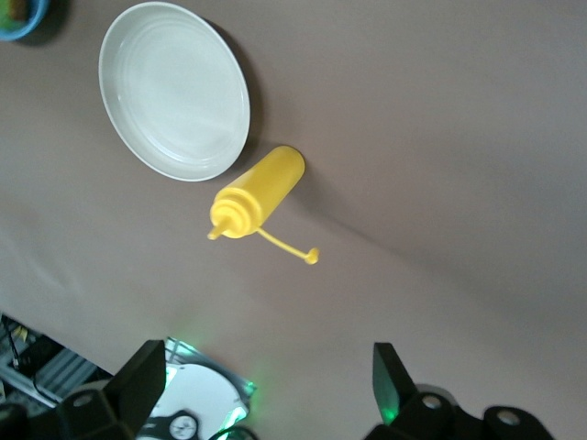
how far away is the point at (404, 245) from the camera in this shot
The camera is 16.8 inches from the point at (404, 245).
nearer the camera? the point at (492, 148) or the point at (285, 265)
That would be the point at (492, 148).
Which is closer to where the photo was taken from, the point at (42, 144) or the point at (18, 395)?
The point at (42, 144) is nearer.
